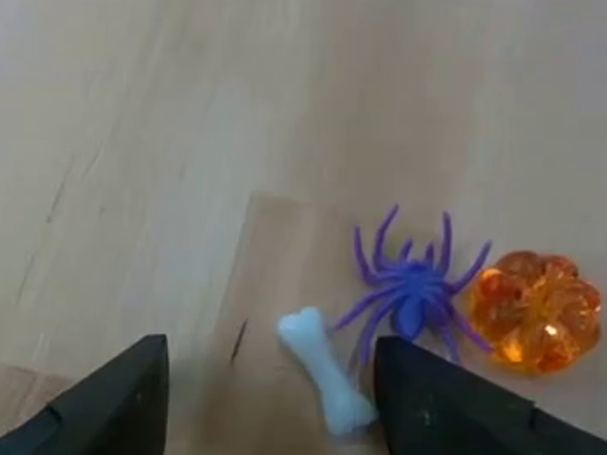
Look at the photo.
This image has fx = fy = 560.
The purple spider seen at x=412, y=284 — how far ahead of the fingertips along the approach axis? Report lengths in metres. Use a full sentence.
The forward distance from the fingertips along the gripper's pointing direction to the purple spider seen at x=412, y=284 is 0.008 metres.
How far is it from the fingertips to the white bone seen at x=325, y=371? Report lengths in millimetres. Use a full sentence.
The white bone seen at x=325, y=371 is located 10 millimetres from the end effector's fingertips.
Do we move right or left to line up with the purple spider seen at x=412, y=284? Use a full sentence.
With respect to the fingers, the purple spider seen at x=412, y=284 is located on the right.
